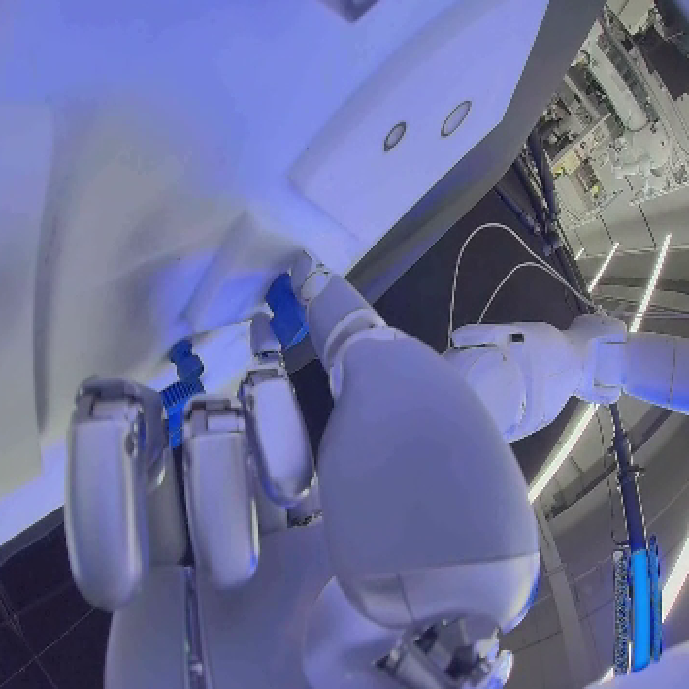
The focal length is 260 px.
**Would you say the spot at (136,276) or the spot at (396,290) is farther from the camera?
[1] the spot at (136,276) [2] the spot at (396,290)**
[2]

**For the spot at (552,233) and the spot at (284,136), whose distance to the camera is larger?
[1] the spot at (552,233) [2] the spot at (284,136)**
[1]

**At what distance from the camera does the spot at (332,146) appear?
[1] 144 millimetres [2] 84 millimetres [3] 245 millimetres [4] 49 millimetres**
[2]

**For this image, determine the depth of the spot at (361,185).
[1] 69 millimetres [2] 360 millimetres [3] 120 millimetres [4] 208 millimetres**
[3]

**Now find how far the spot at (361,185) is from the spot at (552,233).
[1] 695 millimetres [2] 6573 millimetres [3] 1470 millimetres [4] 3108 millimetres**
[1]

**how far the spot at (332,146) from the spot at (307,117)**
15 millimetres.

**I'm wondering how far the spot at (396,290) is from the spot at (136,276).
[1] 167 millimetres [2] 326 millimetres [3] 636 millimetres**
[3]

